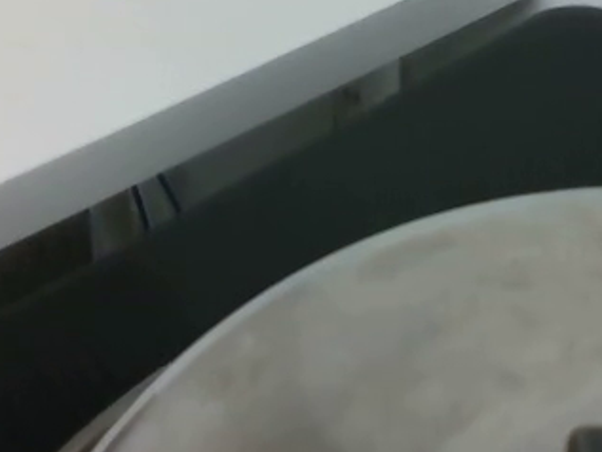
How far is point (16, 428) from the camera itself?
28.2 centimetres

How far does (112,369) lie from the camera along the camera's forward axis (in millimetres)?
293

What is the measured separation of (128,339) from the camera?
299 millimetres

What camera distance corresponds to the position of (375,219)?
32.4cm

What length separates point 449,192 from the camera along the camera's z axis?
0.330 m
